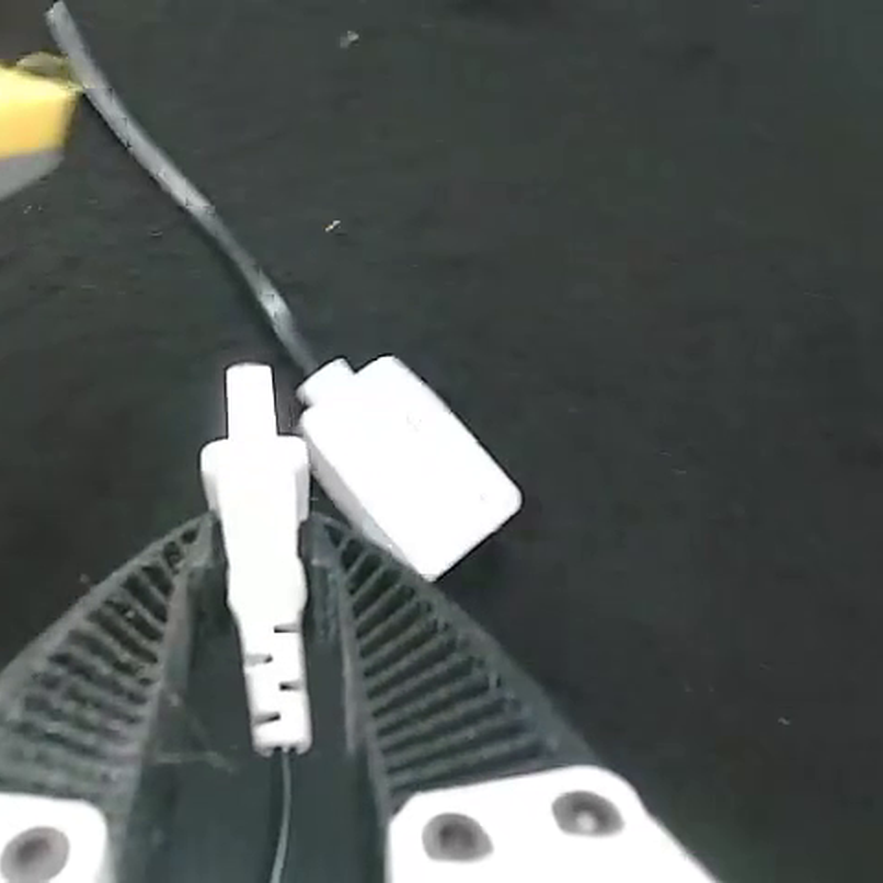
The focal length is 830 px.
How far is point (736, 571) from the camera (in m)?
0.207
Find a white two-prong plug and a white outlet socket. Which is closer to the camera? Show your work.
White two-prong plug: pixel (256, 486), depth ≈ 12.1 cm
White outlet socket: pixel (411, 466), depth ≈ 18.8 cm
Compare the depths: 12.1 < 18.8
Answer: white two-prong plug
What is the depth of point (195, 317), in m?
0.217
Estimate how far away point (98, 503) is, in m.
0.199
